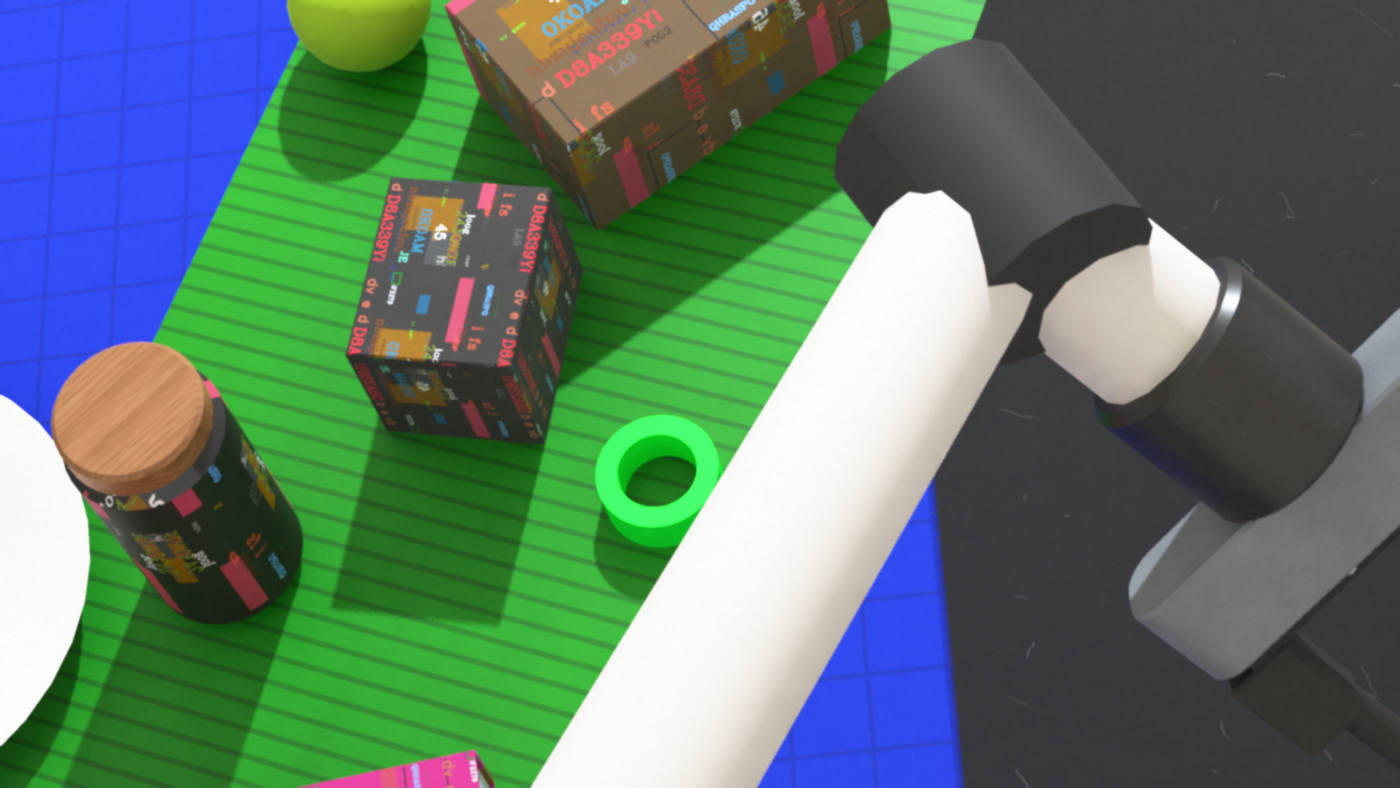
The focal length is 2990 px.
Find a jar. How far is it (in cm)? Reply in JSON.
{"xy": [177, 482], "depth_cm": 109.1}
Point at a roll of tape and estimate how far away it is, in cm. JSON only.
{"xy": [645, 448], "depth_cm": 118.5}
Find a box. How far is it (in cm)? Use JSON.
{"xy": [466, 310], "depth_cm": 116.2}
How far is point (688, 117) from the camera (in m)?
1.23
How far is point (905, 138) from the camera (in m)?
0.88
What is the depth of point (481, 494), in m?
1.20
